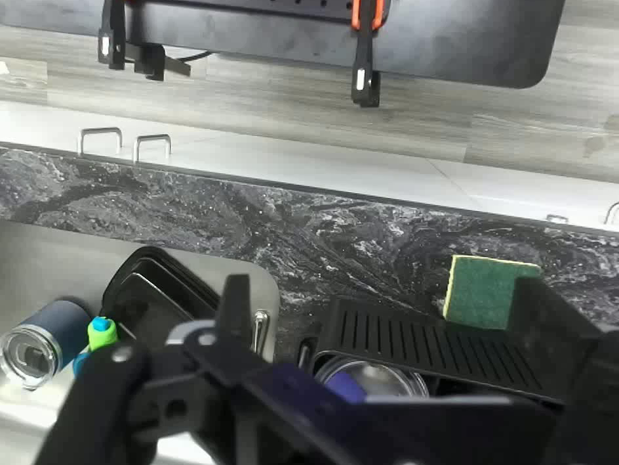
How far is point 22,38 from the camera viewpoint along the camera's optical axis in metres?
0.810

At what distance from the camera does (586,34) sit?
2.275 ft

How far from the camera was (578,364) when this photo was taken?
128 mm

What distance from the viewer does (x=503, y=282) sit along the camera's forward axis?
0.481 metres

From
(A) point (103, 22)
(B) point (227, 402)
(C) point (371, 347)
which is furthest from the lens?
(A) point (103, 22)

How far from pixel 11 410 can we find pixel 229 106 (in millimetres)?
632

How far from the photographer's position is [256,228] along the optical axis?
1.661 feet

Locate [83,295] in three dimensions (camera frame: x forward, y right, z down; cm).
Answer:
(72.9, -34.8, 9.8)

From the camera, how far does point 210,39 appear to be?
478 mm

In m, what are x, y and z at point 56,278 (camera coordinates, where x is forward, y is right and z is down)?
(0.726, -0.389, 0.070)

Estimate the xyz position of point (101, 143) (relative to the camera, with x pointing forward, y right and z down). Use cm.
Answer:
(54.7, -24.0, -10.2)

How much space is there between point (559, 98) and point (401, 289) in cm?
43.3

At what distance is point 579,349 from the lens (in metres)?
0.127

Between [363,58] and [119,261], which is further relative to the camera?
[119,261]

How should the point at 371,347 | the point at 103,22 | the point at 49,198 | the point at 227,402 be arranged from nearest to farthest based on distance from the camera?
the point at 227,402 → the point at 371,347 → the point at 103,22 → the point at 49,198

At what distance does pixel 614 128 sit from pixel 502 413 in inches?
30.39

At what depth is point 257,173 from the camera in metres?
0.511

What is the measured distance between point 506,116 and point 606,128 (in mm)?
140

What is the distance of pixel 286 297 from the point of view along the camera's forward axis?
52.1 centimetres

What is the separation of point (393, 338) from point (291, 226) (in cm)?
15.3

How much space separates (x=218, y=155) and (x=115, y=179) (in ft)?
0.382

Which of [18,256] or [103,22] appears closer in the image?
[103,22]
